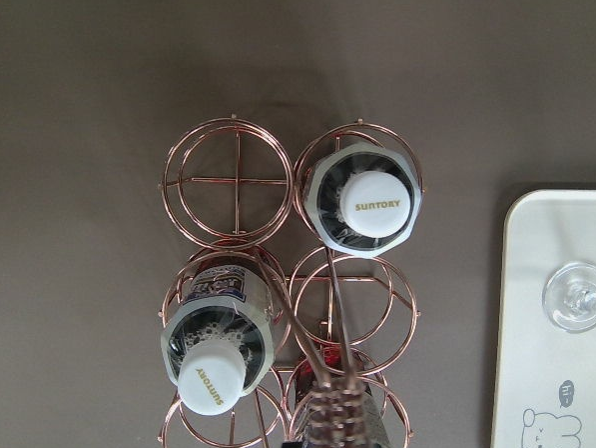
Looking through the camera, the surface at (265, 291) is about thirty-three centimetres away.
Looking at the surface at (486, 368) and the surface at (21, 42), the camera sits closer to the surface at (21, 42).
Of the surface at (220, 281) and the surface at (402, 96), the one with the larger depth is the surface at (402, 96).
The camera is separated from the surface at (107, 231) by forty-one centimetres.
